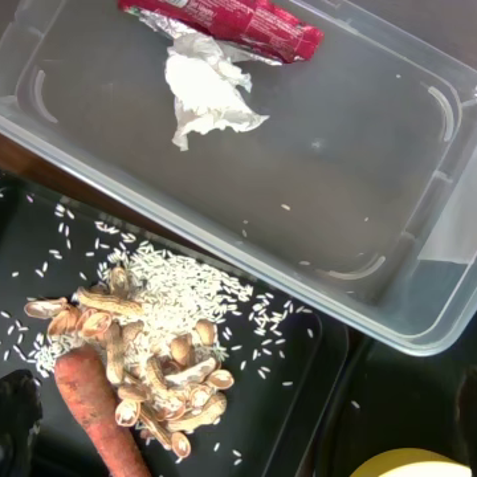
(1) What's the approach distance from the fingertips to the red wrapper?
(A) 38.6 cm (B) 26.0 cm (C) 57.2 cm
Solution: B
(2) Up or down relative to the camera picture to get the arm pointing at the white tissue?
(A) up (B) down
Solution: A
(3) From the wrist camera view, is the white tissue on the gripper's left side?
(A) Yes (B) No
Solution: A
